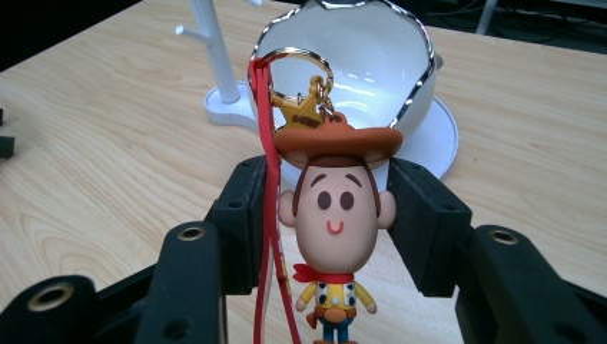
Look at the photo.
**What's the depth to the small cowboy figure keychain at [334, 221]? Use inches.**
3.2

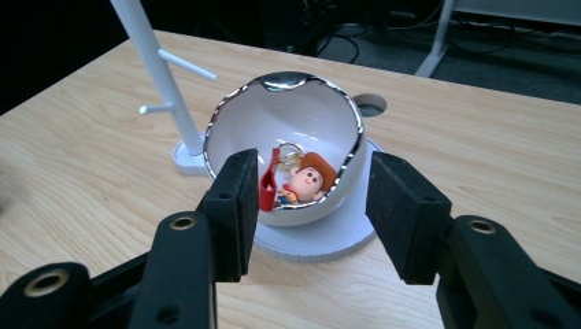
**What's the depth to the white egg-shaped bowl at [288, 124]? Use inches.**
12.3

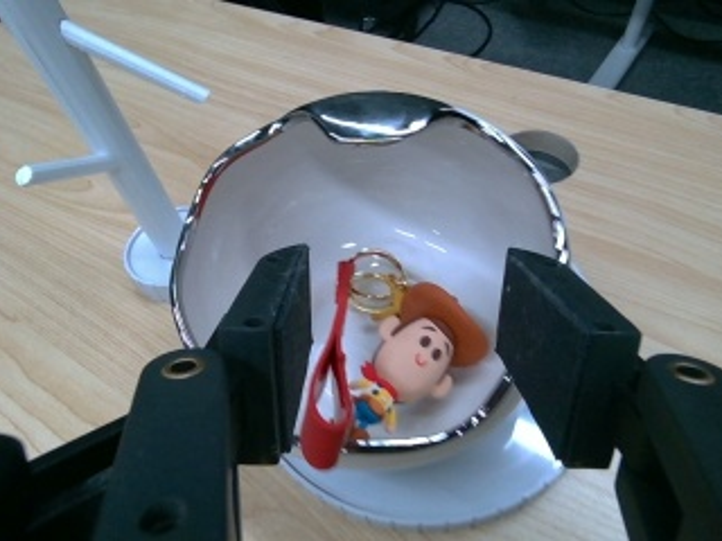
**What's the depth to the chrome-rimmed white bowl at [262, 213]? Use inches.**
8.3

